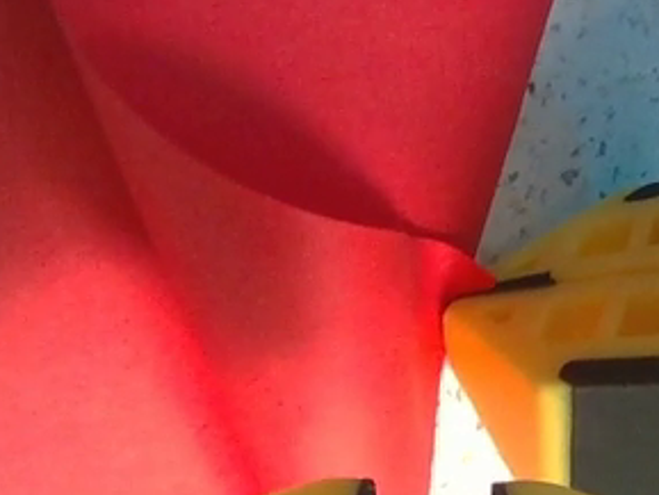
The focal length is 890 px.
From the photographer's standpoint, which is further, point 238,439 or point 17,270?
point 238,439

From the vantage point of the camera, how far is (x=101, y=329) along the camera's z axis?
0.128 metres

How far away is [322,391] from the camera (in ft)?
0.474

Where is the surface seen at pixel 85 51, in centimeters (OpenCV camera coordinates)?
(-3.1, -2.5, 11.7)

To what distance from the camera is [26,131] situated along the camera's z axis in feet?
0.381

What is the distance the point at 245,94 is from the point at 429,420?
0.071 metres

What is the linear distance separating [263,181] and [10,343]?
4.1 centimetres

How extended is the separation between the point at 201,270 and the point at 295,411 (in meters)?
0.029

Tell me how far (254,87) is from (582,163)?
73 mm

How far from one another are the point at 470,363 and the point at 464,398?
0.069 ft

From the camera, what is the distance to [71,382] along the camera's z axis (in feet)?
0.419

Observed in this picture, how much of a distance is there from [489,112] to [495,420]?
0.053 meters

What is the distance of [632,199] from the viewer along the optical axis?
0.153 meters

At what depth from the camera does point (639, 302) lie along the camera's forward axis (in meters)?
0.130

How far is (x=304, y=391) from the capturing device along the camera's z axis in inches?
5.65

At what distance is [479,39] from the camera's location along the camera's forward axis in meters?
0.149

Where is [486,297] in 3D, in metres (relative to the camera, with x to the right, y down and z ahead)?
(0.027, 0.008, 0.151)

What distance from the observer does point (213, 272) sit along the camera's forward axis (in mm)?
133

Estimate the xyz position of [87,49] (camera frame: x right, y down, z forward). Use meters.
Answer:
(-0.031, -0.026, 0.117)
